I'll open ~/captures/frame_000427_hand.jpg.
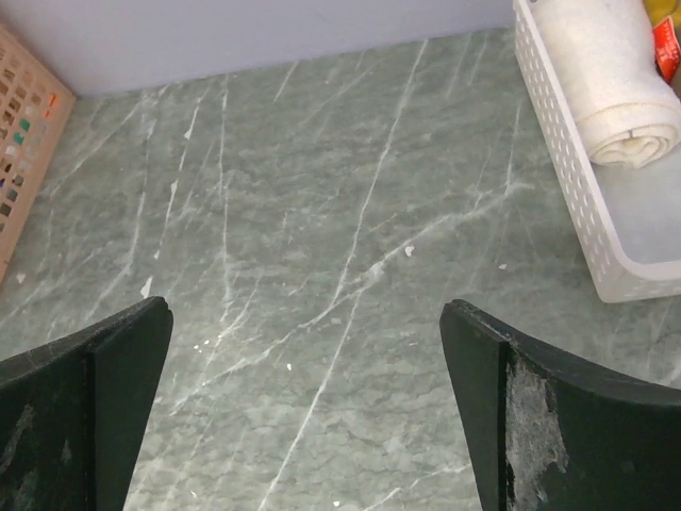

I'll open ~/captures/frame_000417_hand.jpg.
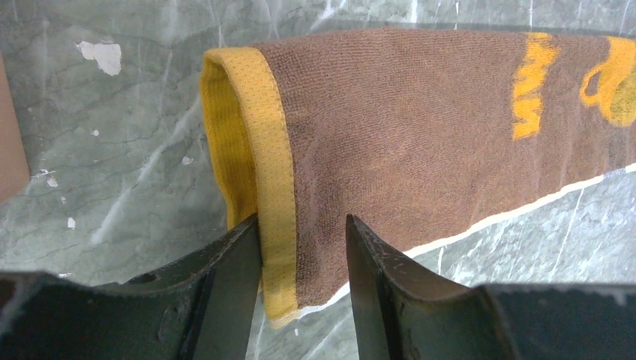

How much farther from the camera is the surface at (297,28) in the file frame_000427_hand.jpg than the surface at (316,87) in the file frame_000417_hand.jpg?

0.366 m.

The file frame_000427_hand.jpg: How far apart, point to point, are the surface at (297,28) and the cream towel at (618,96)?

Roughly 0.330 m.

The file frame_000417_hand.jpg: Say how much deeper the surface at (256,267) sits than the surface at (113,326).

Roughly 0.086 m.

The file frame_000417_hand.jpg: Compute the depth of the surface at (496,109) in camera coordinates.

Roughly 0.209 m.

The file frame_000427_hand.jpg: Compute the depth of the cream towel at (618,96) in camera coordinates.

Roughly 0.334 m.

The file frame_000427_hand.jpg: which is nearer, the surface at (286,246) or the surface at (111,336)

The surface at (111,336).

